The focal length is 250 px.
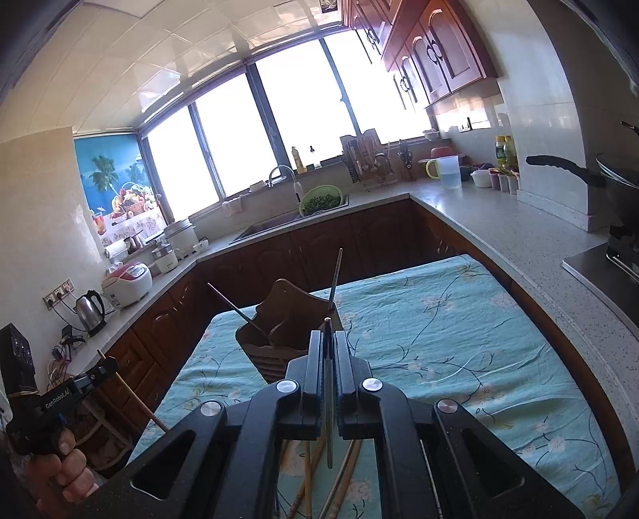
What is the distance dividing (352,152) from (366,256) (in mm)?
702

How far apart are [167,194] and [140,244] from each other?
0.747 metres

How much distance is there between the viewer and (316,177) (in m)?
1.723

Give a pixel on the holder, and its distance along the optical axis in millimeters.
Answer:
[279,331], 327 millimeters

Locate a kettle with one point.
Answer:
(91, 307)

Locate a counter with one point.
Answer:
[499,231]

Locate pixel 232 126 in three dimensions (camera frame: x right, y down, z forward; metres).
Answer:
(-0.803, -1.288, 1.761)

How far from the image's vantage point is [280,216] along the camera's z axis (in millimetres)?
1839

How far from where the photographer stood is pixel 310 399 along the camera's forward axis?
0.074m

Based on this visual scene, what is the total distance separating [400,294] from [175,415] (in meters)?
0.562

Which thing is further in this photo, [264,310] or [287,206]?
[287,206]

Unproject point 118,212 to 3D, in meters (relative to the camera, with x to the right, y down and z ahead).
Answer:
(-1.734, -0.510, 1.473)

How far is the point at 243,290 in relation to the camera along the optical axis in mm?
1584

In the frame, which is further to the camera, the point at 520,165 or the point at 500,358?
the point at 520,165

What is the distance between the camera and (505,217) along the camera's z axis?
57.7 cm

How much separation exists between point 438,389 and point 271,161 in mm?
2034

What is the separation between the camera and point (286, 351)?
31.5cm

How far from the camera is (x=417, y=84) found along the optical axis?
1023 mm

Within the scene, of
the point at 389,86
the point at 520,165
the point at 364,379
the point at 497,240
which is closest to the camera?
the point at 364,379

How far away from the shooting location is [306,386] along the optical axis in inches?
3.12

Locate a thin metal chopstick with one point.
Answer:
[329,418]
